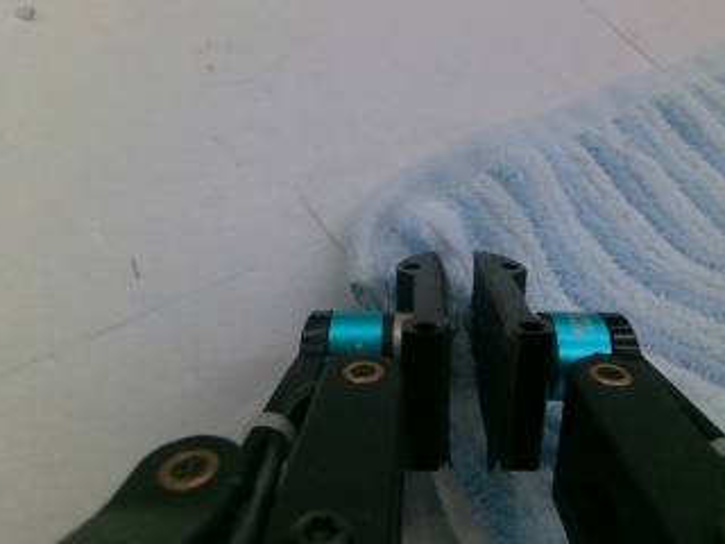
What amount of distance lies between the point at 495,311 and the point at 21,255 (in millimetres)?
106

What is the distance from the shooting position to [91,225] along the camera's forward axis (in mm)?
123

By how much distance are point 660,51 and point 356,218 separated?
15.1cm

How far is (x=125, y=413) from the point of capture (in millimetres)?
101

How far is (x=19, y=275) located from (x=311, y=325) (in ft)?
0.244

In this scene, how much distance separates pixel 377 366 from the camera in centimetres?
7.1

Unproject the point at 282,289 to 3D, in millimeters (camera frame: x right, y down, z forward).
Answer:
(-18, 4, 117)

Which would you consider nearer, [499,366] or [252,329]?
[499,366]

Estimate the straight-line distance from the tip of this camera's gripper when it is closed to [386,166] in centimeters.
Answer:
4.8

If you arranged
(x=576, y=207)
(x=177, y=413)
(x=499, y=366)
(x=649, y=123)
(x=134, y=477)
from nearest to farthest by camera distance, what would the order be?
1. (x=134, y=477)
2. (x=499, y=366)
3. (x=177, y=413)
4. (x=576, y=207)
5. (x=649, y=123)

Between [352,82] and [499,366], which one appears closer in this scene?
[499,366]

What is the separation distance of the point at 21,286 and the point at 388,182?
0.085 m

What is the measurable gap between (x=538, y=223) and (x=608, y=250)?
18 mm

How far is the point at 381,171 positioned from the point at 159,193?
58mm

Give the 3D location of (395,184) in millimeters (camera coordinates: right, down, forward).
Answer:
(8, -21, 119)

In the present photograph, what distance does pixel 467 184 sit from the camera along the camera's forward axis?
0.399ft

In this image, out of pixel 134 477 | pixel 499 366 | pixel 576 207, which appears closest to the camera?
pixel 134 477

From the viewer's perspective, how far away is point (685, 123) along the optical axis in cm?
15.3

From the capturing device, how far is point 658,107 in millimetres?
157

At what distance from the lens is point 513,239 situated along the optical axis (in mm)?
113

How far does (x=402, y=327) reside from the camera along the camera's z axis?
0.258ft

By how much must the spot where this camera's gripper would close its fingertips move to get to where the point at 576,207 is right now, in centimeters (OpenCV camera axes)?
(3.5, -2.4, 1.0)

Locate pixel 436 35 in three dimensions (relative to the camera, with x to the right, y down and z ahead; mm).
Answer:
(26, -84, 173)

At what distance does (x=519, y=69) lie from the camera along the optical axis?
168 millimetres

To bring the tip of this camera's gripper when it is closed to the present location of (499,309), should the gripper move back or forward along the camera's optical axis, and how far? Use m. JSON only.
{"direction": "back", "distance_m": 0.031}

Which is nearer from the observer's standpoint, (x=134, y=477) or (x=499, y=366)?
(x=134, y=477)

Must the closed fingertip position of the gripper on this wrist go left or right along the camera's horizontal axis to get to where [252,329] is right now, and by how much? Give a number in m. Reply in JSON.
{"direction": "left", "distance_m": 0.044}
